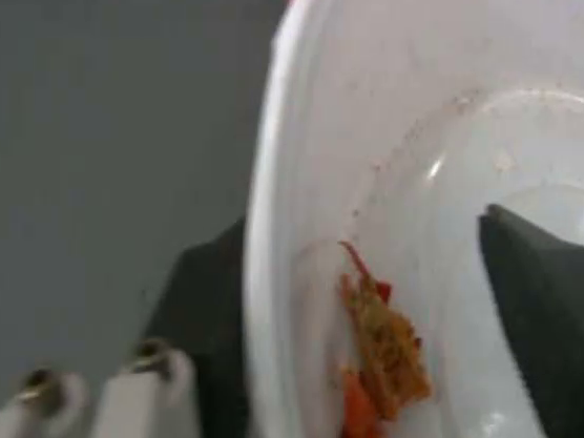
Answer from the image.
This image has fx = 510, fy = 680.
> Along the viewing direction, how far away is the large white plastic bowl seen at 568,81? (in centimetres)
20.3 cm
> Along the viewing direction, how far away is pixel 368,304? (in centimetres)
17.8 cm
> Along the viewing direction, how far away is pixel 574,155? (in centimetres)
20.4 cm
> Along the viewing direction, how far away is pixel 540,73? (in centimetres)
20.3 cm
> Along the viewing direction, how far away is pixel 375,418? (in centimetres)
16.8 cm
